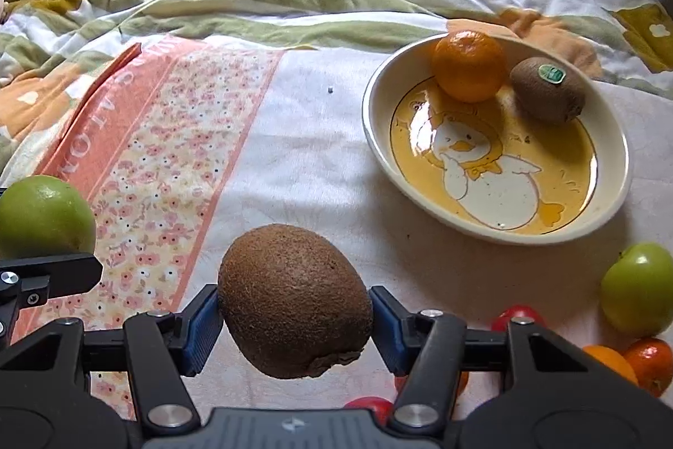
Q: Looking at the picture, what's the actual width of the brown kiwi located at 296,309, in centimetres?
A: Probably around 4.3 centimetres.
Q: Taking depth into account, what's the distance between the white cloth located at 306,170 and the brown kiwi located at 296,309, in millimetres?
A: Best guess: 191 millimetres.
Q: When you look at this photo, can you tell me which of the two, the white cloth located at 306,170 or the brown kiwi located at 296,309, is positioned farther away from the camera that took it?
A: The white cloth.
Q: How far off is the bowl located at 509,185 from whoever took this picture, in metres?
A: It's roughly 0.256 metres from the lens.
